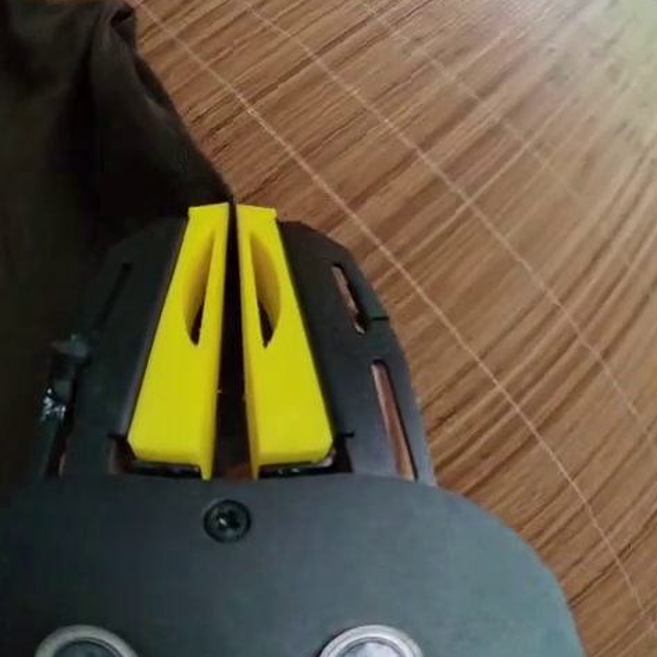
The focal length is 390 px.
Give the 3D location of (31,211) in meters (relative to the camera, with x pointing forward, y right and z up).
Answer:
(0.191, -0.190, 0.067)

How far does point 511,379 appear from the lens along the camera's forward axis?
21.9 cm

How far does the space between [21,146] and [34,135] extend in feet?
0.04

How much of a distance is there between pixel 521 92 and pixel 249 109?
0.622 feet

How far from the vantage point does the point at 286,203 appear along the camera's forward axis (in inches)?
8.57

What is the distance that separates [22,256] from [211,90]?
0.17 m

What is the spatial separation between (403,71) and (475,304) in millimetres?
155

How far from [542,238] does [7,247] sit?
341 millimetres

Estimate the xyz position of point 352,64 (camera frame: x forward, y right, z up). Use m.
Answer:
(0.220, 0.024, 0.171)

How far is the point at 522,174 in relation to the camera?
0.726 feet

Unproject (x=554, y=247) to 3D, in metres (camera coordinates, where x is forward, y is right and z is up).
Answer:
(0.221, 0.141, 0.040)

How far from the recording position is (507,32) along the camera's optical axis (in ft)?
0.73

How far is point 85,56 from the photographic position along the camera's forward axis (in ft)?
0.60

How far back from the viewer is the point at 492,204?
22.1 cm

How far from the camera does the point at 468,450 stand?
21.6cm

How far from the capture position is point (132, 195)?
189 millimetres

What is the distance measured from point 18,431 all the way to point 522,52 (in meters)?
0.43

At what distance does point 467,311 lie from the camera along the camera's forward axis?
219 mm
